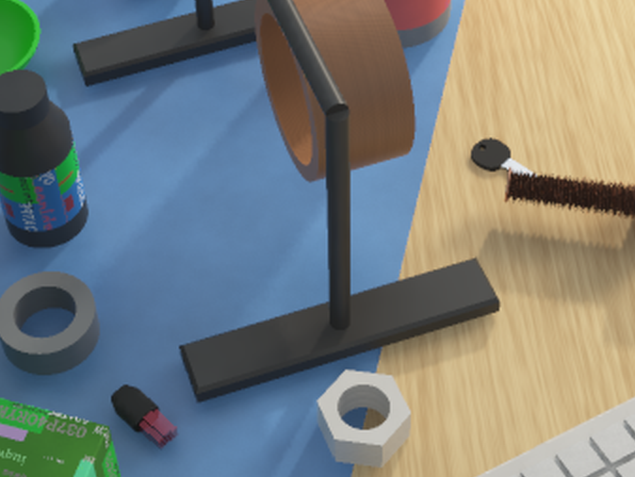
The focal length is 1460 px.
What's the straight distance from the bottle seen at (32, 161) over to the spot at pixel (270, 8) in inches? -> 5.8
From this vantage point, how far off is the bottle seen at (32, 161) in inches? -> 28.6
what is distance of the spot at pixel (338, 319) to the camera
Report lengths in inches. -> 28.5
